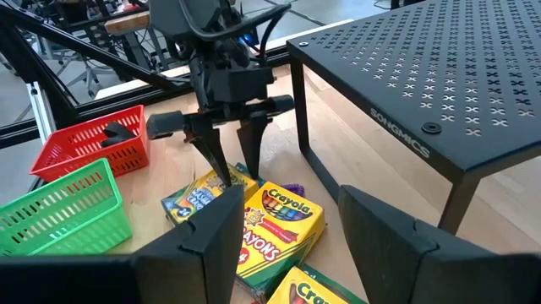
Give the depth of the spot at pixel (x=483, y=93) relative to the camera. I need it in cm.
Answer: 15.8
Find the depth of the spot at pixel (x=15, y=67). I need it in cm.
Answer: 49.2
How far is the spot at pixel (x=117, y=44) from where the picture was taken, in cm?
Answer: 174.6
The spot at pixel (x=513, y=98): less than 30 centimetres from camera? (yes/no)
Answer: Yes.
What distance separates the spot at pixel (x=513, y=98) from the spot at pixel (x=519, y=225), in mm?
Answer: 172
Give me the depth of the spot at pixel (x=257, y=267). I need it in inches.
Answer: 8.9
